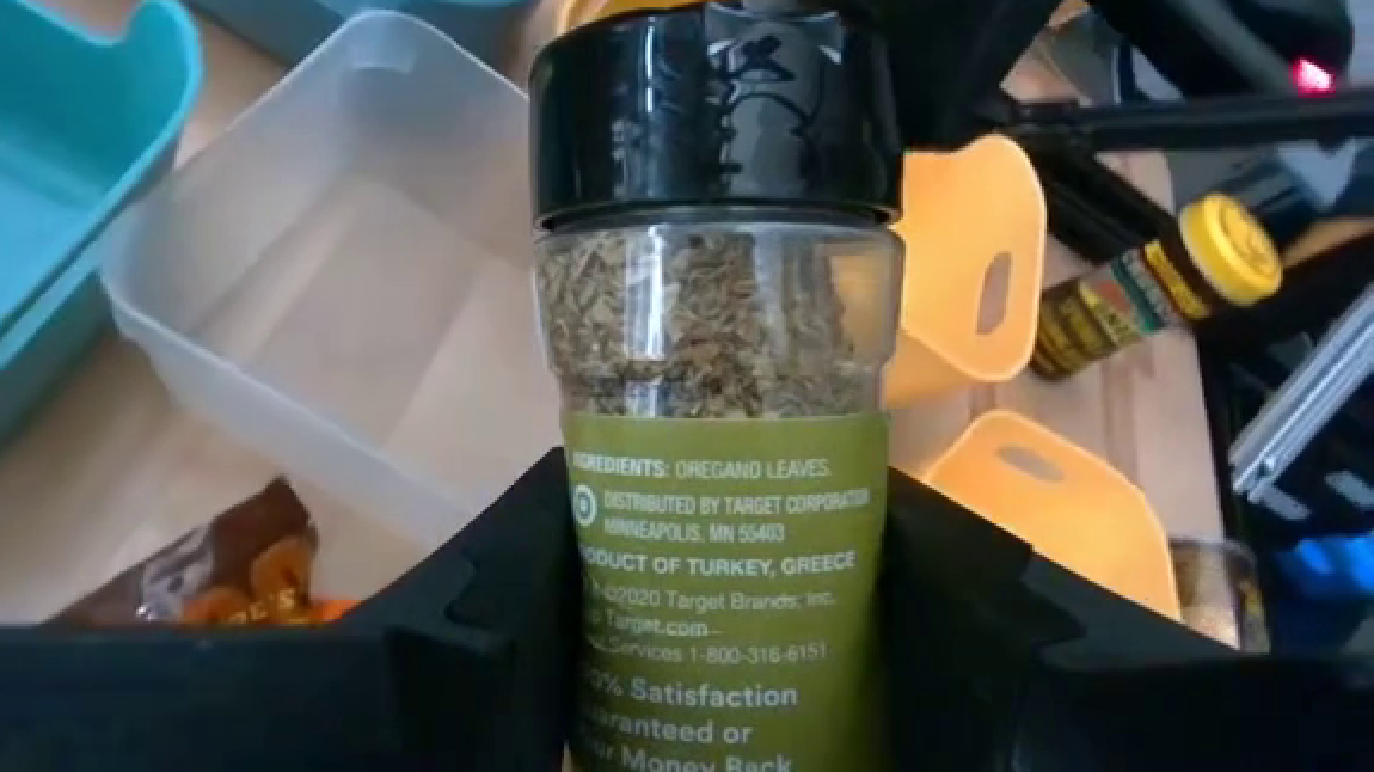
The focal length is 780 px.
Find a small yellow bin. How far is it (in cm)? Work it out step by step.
Location: (1016, 472)
Endpoints: (958, 437), (1171, 569)
Apparent size = √((1171 − 958)² + (569 − 437)²) = 251 px
True size ≈ 9.5 cm
Distance from the camera = focal length × true size ÷ apparent size = 780 × 9.5 ÷ 251 = 29.5 cm
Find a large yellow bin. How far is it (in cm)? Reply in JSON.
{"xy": [973, 197], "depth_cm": 35.1}
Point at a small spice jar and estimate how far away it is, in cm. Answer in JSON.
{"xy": [1207, 268], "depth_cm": 33.4}
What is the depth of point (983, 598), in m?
0.07
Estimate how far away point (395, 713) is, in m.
0.04
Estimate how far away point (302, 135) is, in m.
0.23
